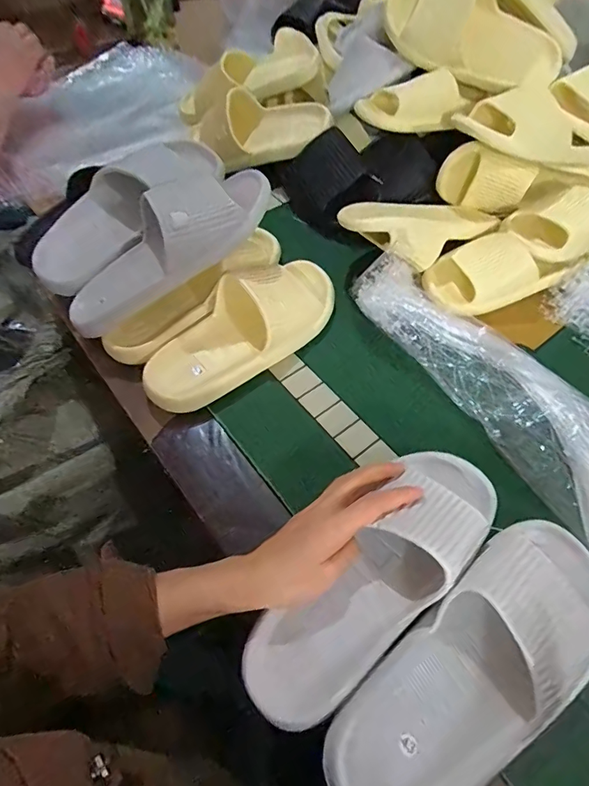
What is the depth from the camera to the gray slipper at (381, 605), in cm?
36.1
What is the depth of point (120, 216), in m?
0.495
